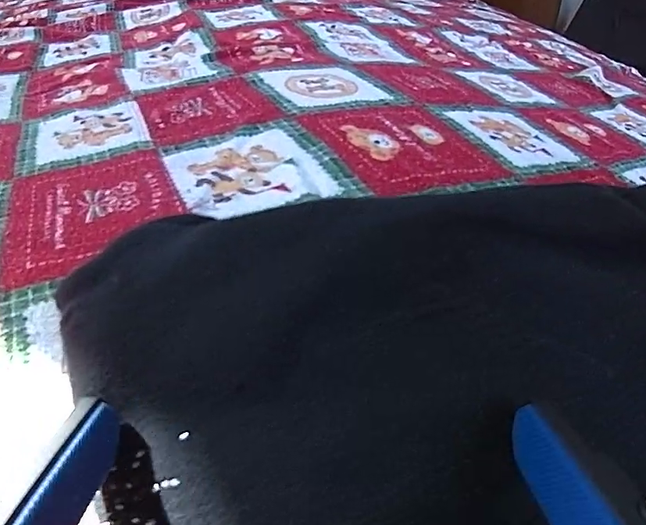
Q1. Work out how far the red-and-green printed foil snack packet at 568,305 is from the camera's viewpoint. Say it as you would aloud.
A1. No red-and-green printed foil snack packet visible.

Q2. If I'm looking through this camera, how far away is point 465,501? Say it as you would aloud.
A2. Ten centimetres.

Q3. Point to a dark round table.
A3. No dark round table visible.

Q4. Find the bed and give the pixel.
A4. 249,108

